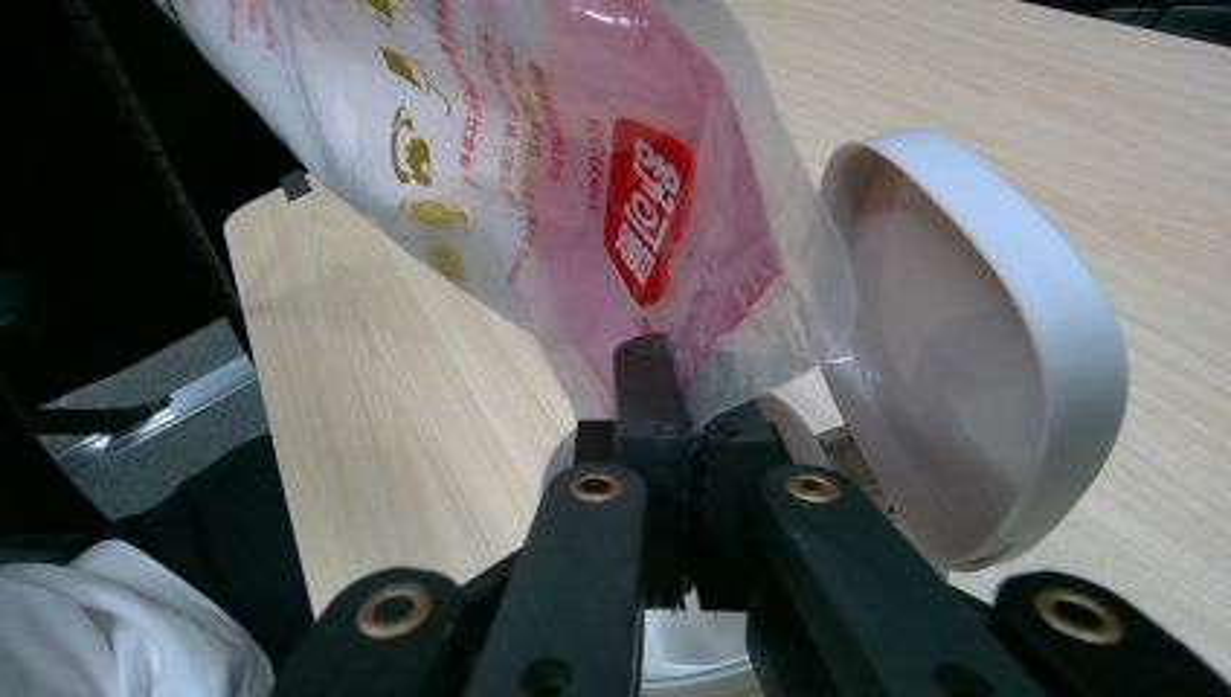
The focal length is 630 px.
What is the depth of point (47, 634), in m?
0.296
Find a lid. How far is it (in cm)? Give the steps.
Position in the image: (976, 378)
Edge pixels: (866, 141), (1055, 520)
Size in pixels = sqrt((1055 - 866)^2 + (520 - 141)^2) = 424 px
Physical size: about 7.1 cm
Distance = focal length * physical size / size in pixels = 630 * 7.1 / 424 = 10.5 cm
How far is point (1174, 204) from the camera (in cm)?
31.2
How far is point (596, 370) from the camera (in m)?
0.151
